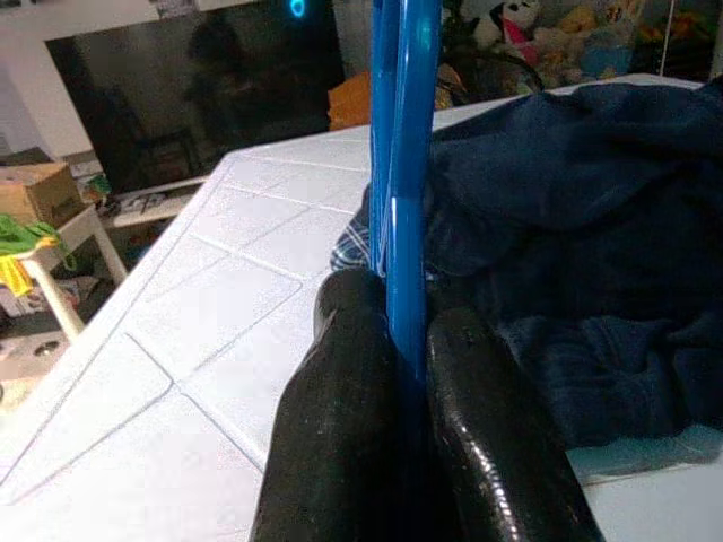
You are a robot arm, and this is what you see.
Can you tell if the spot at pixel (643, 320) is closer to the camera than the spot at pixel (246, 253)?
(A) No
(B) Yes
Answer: B
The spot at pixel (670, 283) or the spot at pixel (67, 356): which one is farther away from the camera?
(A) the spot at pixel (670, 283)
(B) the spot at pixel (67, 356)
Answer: B
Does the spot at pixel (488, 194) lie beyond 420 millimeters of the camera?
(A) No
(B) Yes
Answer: A
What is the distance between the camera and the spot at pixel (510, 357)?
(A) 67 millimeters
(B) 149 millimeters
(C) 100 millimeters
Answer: A
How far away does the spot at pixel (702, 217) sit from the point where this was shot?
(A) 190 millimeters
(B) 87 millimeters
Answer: A
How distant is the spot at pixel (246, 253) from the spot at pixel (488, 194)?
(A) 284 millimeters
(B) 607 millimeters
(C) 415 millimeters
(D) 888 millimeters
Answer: A
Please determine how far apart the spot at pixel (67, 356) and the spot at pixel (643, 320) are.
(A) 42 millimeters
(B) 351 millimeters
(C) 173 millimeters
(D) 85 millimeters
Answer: B
